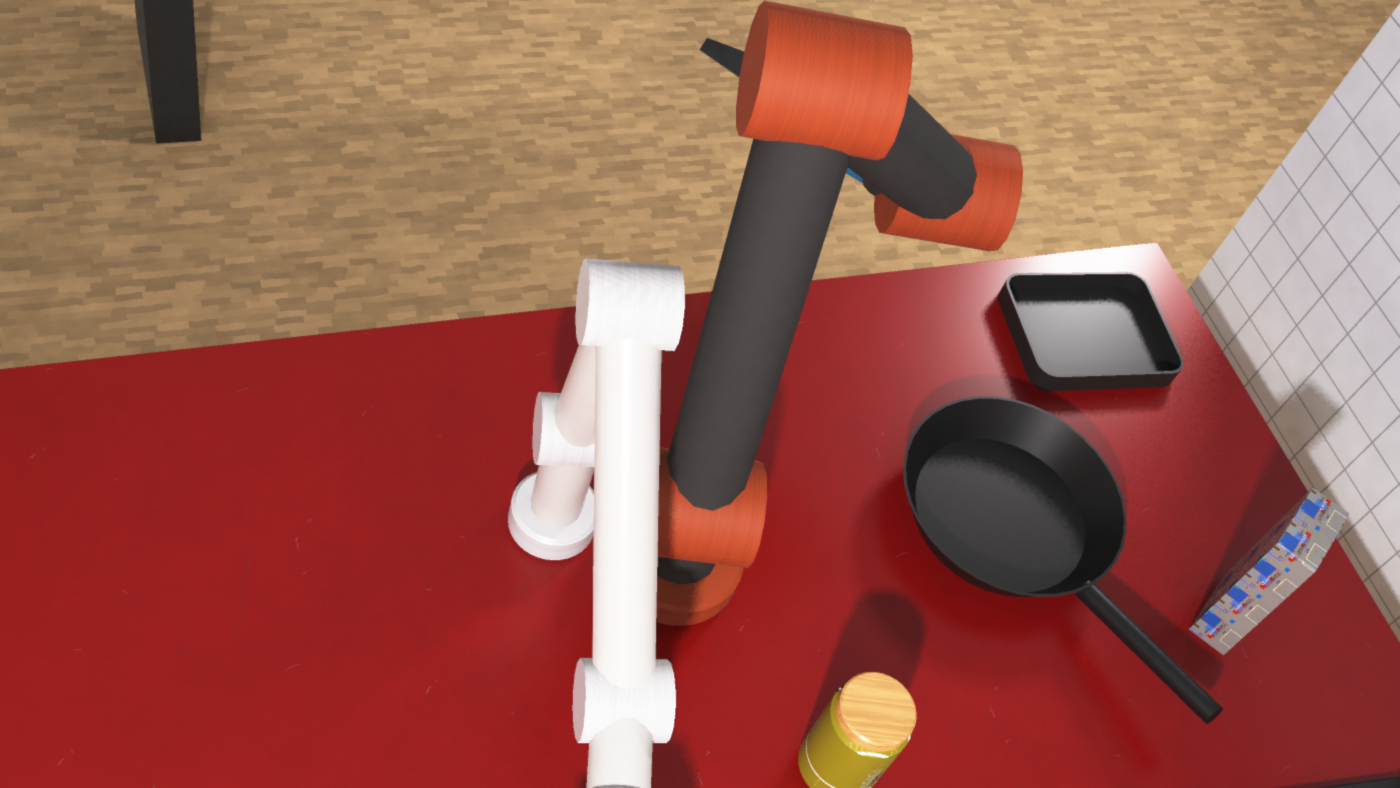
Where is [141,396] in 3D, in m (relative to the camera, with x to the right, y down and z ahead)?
(-0.529, 0.002, 1.426)

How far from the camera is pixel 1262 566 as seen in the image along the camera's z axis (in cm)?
142.6

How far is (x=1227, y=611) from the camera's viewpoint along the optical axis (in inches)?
58.54

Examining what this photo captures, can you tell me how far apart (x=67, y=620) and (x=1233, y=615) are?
108.3cm

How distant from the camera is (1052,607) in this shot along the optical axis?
4.968 ft

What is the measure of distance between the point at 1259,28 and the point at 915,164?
283.0 centimetres

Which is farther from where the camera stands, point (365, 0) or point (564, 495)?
point (365, 0)

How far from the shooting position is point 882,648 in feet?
4.734

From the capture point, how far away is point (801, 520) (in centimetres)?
150.9

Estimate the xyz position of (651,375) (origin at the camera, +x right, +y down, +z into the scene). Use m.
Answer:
(-0.035, -0.013, 1.099)

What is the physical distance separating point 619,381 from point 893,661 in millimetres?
497

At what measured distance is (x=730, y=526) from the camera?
1.314m

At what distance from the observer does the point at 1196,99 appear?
3.447 meters

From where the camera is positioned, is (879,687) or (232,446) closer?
(879,687)

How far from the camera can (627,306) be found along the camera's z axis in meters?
1.072

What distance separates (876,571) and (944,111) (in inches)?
76.06

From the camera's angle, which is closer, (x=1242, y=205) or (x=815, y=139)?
(x=815, y=139)
